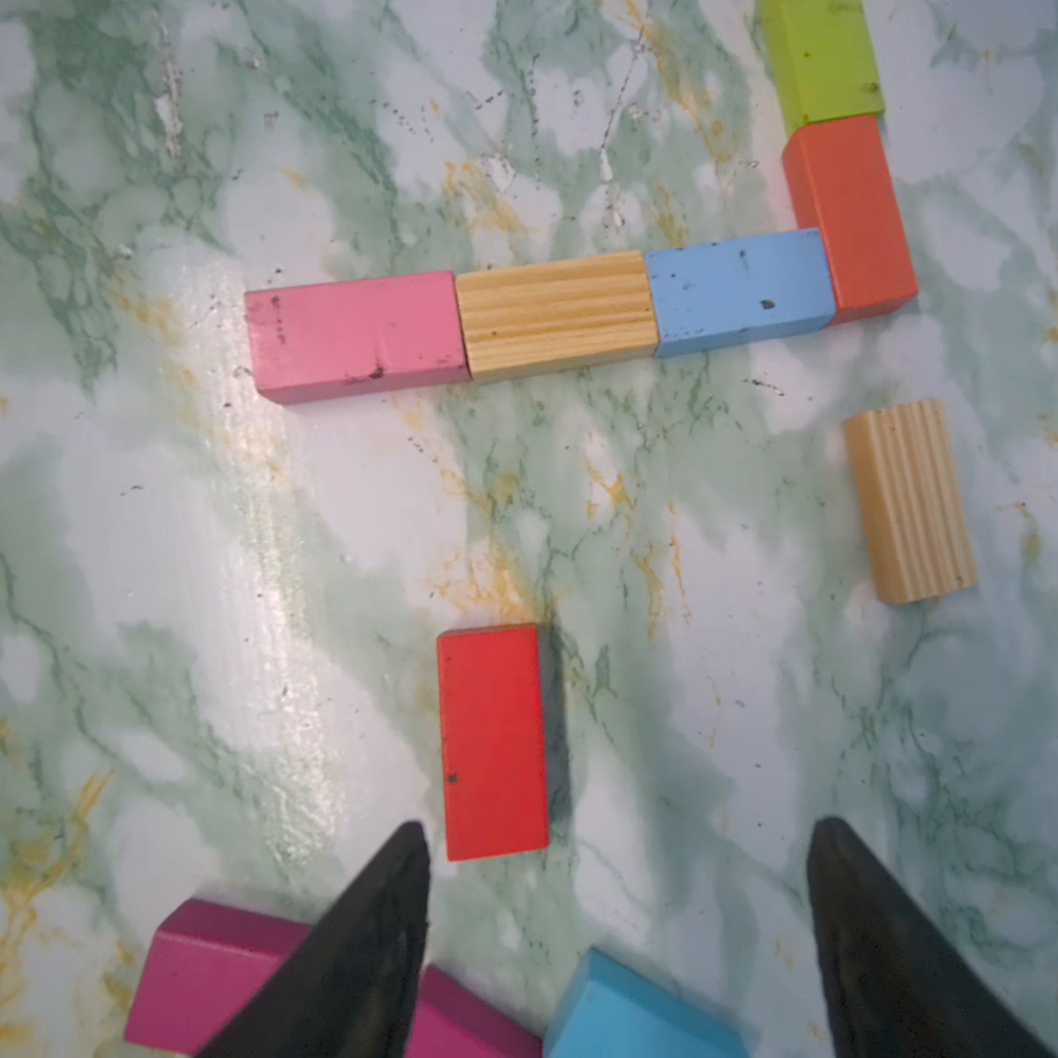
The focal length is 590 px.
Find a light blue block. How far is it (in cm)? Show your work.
Pixel: (739, 292)
Edge pixels: (654, 305), (830, 278)
Apparent span = √((830 − 654)² + (305 − 278)²) = 178 px
Actual span ≈ 6.1 cm
Depth = focal length × actual span / apparent span = 590 × 6.1 / 178 = 20.2 cm
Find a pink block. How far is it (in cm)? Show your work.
Pixel: (368, 336)
Edge pixels: (252, 350), (460, 324)
Apparent span = √((460 − 252)² + (350 − 324)²) = 210 px
Actual span ≈ 6.0 cm
Depth = focal length × actual span / apparent span = 590 × 6.0 / 210 = 16.9 cm
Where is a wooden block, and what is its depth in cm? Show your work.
Pixel: (897, 438)
Edge pixels: (861, 512), (960, 492)
Apparent span = √((960 − 861)² + (512 − 492)²) = 101 px
Actual span ≈ 3.3 cm
Depth = focal length × actual span / apparent span = 590 × 3.3 / 101 = 19.3 cm
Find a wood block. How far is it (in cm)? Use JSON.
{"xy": [832, 156], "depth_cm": 20.2}
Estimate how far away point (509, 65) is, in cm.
20.3
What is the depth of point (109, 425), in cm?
17.8
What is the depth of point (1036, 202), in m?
0.230
